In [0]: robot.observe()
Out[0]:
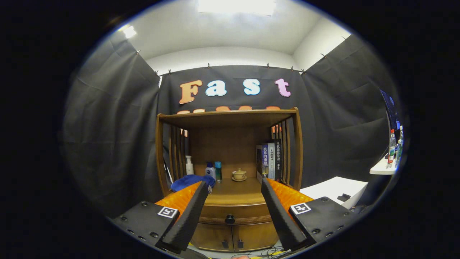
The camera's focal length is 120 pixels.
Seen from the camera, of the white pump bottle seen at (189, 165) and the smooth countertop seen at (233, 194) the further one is the white pump bottle.
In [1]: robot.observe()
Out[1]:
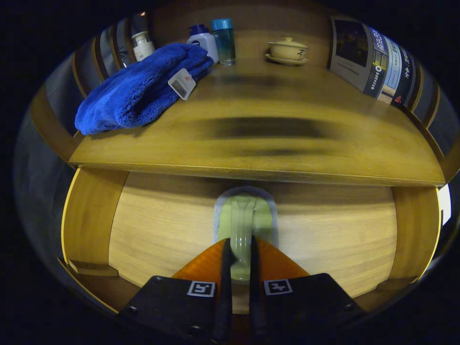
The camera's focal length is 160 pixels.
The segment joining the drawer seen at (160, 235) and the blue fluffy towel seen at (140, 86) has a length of twenty-one centimetres.
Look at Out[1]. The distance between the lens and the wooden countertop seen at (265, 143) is eleven centimetres.
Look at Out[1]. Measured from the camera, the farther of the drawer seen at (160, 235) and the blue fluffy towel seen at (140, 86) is the drawer.
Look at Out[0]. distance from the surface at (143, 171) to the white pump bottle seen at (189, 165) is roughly seventy-five centimetres
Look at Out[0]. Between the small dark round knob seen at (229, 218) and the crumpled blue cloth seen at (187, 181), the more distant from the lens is the crumpled blue cloth.
